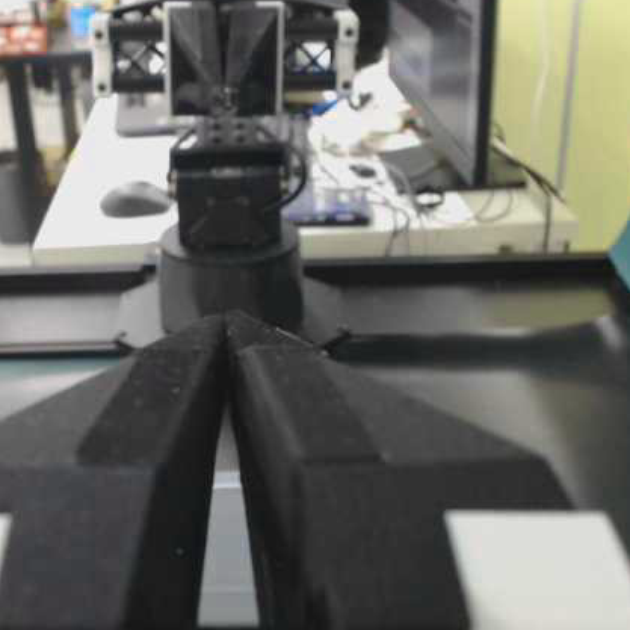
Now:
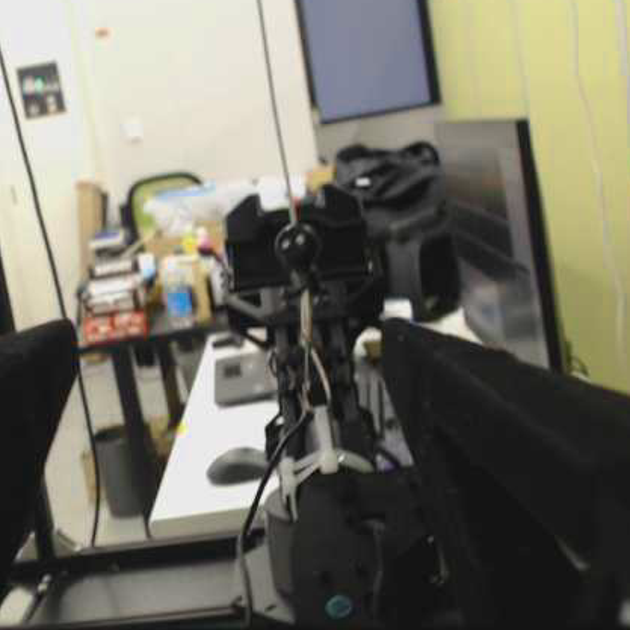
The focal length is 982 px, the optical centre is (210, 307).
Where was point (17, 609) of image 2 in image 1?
out of view
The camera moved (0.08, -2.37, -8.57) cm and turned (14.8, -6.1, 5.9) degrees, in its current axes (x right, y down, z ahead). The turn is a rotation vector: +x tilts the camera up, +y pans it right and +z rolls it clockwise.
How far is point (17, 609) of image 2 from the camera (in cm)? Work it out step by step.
Same point in image 1: out of view, so can't triangulate
Depth by eye ~ 96.1 cm
